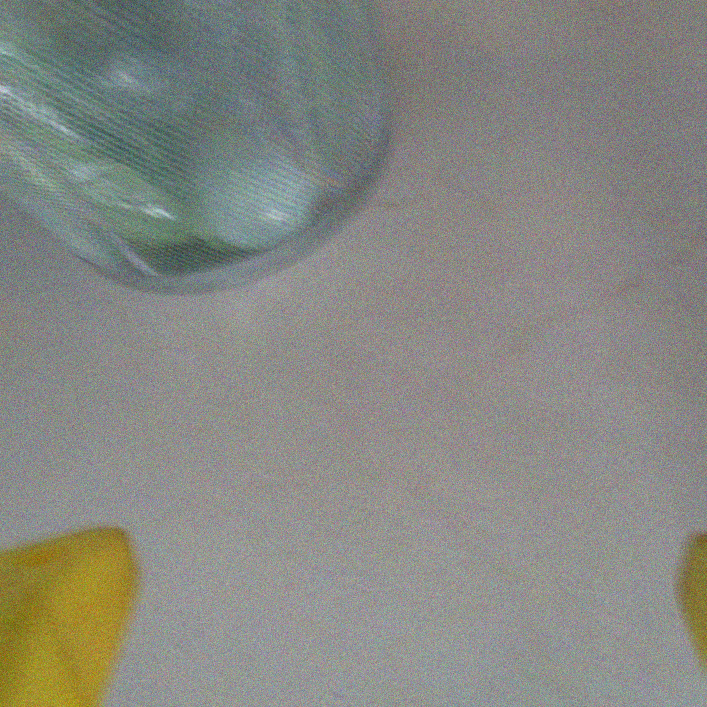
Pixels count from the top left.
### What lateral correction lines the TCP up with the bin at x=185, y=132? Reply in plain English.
9.2 centimetres left.

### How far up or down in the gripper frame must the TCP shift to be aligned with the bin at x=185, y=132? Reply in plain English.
Shift 4.7 centimetres up to line up.

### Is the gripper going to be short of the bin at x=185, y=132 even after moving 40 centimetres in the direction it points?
no

